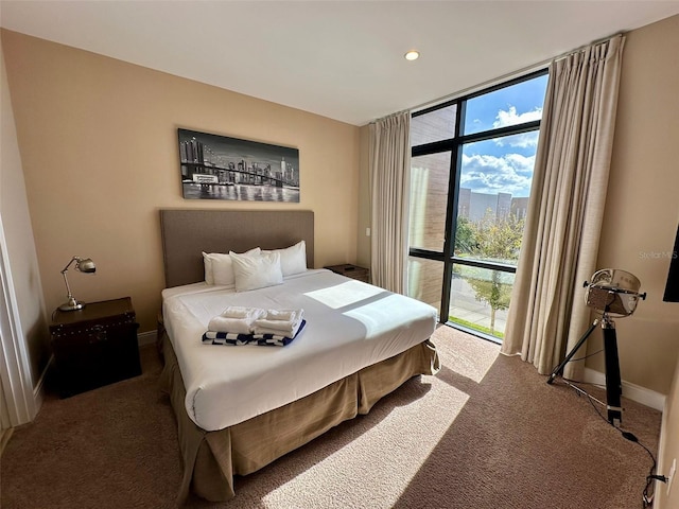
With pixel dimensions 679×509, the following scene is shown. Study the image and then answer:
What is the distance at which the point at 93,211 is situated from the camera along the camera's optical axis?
7.72 ft

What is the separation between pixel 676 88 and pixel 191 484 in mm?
3622

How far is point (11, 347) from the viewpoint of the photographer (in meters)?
1.66

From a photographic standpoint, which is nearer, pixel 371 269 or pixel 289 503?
pixel 289 503

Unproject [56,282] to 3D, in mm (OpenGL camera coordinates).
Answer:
(-2372, -236, -2285)

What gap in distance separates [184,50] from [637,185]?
3.55 metres

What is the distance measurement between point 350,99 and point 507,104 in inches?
62.5

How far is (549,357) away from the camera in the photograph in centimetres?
231

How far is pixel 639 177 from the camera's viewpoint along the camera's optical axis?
6.31ft

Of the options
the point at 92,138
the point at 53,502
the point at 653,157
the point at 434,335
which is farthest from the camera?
the point at 434,335

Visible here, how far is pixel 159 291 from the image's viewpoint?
2.73 metres

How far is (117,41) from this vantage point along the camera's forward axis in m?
2.07

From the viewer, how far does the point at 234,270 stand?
8.70 feet

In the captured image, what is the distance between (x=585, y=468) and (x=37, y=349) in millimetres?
3664

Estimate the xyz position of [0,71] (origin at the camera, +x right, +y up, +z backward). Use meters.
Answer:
(-2.27, 1.23, -1.83)

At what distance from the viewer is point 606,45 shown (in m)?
1.93

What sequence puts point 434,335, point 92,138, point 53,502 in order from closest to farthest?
1. point 53,502
2. point 92,138
3. point 434,335

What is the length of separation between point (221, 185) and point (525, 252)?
3.05 meters

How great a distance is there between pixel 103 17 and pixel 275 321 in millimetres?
2327

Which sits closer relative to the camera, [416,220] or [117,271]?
[117,271]

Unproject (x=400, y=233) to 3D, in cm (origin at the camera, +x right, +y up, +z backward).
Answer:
(79, 27, -353)

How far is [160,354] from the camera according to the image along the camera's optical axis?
2.45 m

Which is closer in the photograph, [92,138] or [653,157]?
[653,157]
